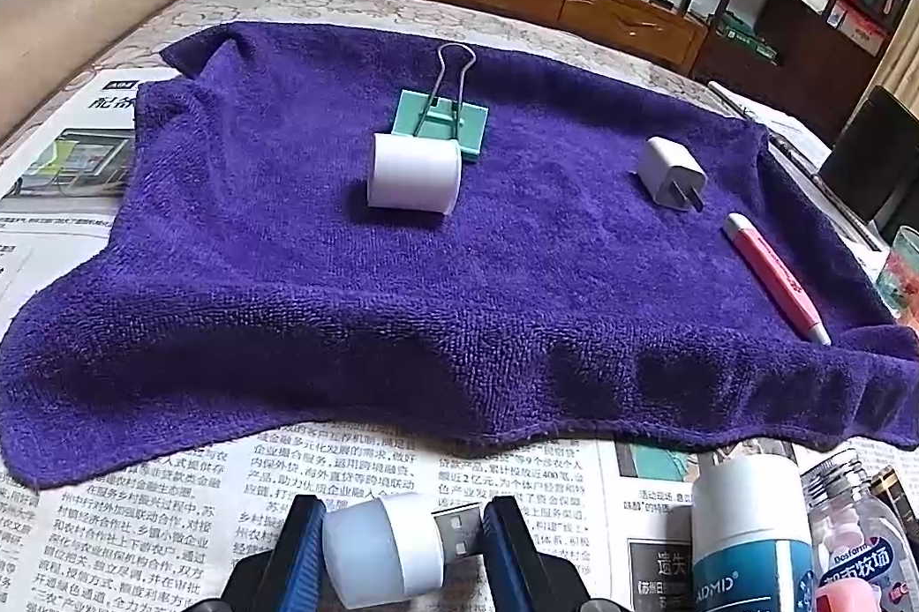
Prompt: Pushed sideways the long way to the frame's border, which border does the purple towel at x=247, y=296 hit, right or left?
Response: Right

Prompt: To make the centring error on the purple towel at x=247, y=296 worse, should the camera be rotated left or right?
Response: Right

